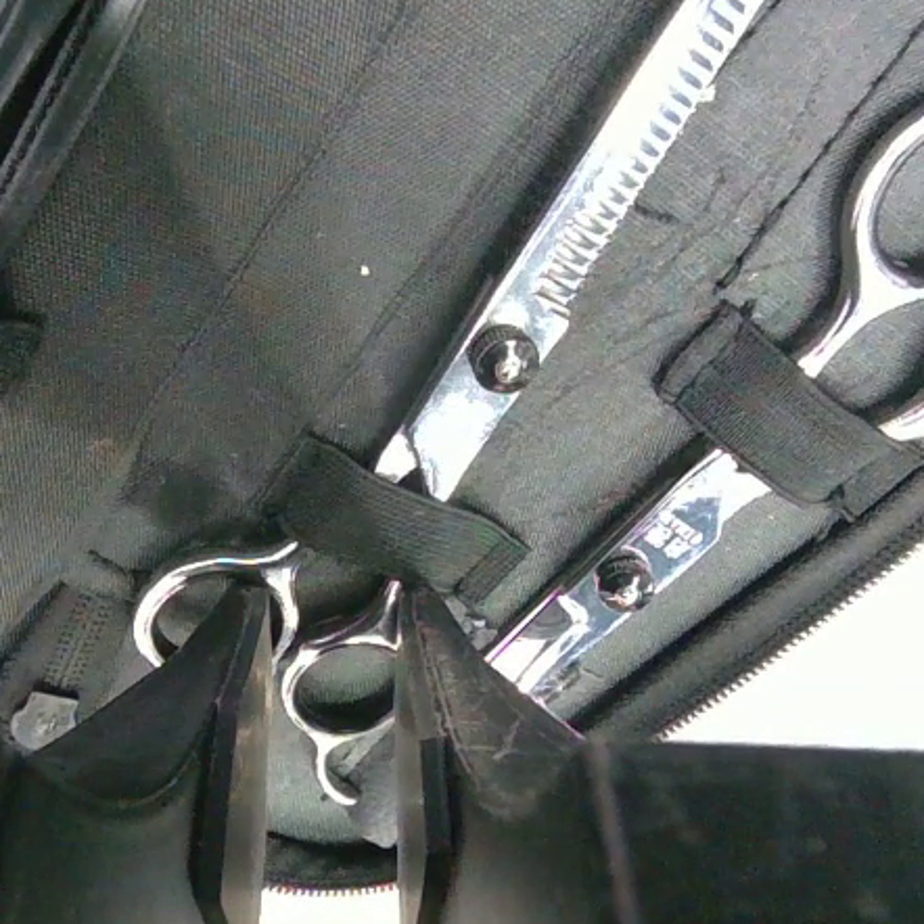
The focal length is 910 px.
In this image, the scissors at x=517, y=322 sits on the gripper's right.
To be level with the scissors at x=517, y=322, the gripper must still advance 17 millimetres.
